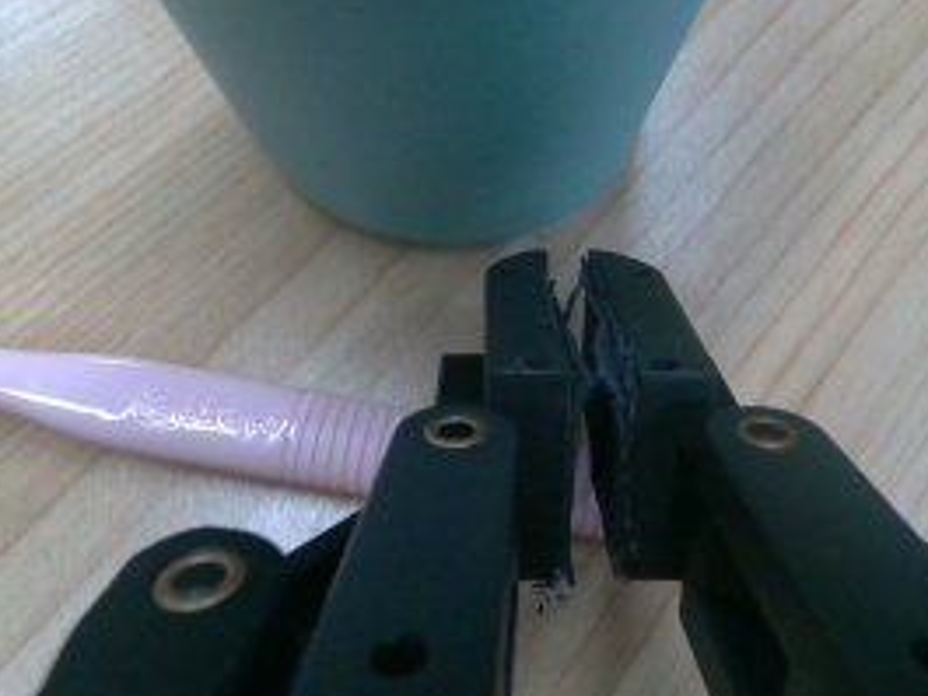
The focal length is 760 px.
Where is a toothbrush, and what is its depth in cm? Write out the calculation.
Position in the image: (166, 410)
Edges: (78, 434), (92, 358)
Size in pixels = √((92 - 78)² + (434 - 358)²) = 77 px
Physical size ≈ 1.1 cm
Distance = focal length · physical size / size in pixels = 760 · 1.1 / 77 = 10.9 cm
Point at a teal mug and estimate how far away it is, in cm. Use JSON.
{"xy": [432, 43], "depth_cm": 7.5}
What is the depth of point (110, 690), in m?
0.051
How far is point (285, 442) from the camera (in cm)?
9.3
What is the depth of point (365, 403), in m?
0.108
